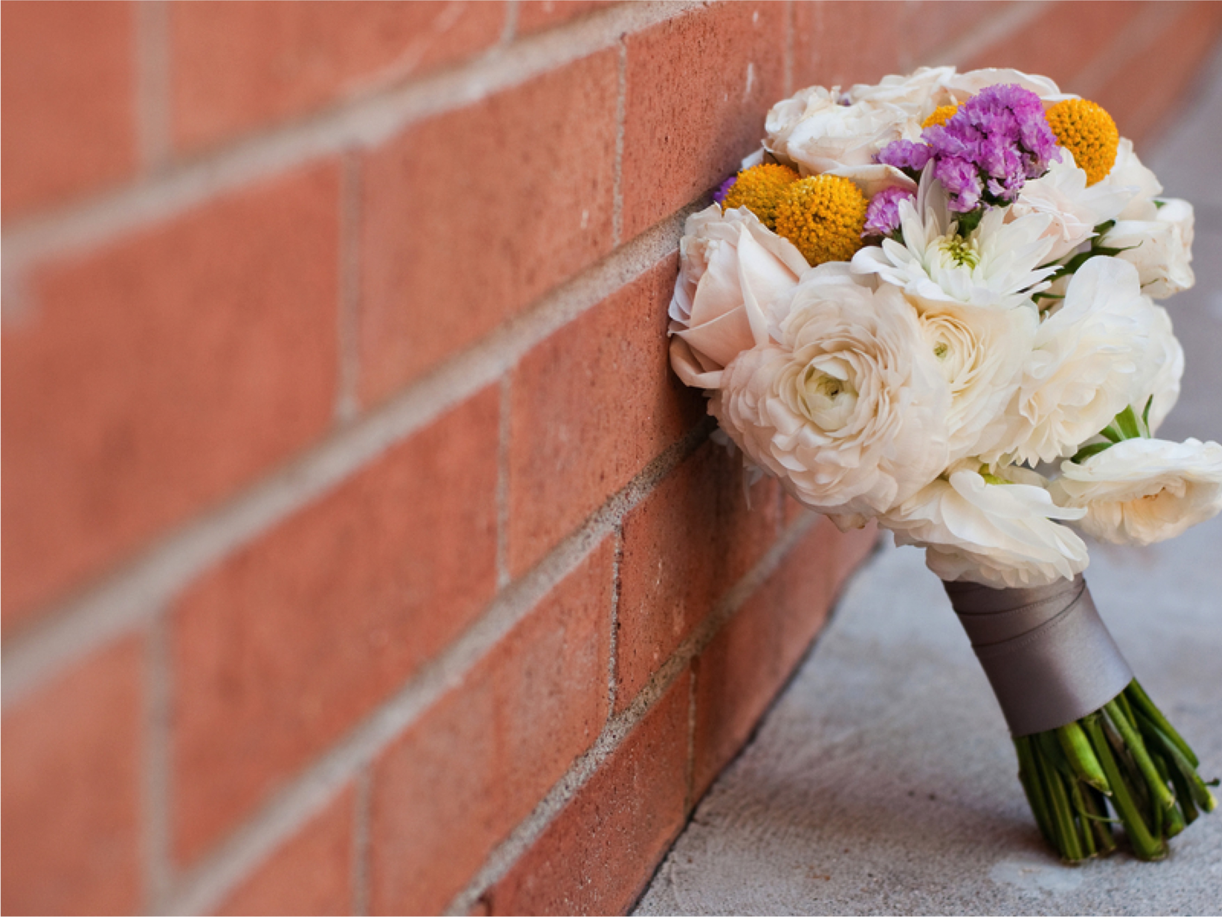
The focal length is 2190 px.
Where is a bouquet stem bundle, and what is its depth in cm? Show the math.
Location: (1114, 778)
Endpoints: (1021, 783), (1199, 776)
Size in pixels = sqrt((1199 - 1021)**2 + (783 - 776)**2) = 178 px
Actual size ~ 6.7 cm
Distance from the camera = focal length * actual size / size in pixels = 2190 * 6.7 / 178 = 82.4 cm
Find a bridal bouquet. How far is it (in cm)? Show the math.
Location: (974, 388)
Endpoints: (837, 90), (1162, 852)
Size in pixels = sqrt((1162 - 837)**2 + (852 - 90)**2) = 828 px
Actual size ~ 28.0 cm
Distance from the camera = focal length * actual size / size in pixels = 2190 * 28.0 / 828 = 74.1 cm
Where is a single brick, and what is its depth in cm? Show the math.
Location: (330, 619)
Endpoints: (173, 838), (496, 391)
Size in pixels = sqrt((496 - 173)**2 + (838 - 391)**2) = 551 px
Actual size ~ 14.3 cm
Distance from the camera = focal length * actual size / size in pixels = 2190 * 14.3 / 551 = 56.8 cm
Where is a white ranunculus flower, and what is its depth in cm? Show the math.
Location: (839, 398)
Endpoints: (806, 277), (872, 514)
Size in pixels = sqrt((872 - 806)**2 + (514 - 277)**2) = 246 px
Actual size ~ 8.0 cm
Distance from the camera = focal length * actual size / size in pixels = 2190 * 8.0 / 246 = 71.2 cm
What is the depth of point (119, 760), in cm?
50.8
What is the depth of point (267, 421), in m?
0.54
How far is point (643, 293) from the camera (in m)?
0.73
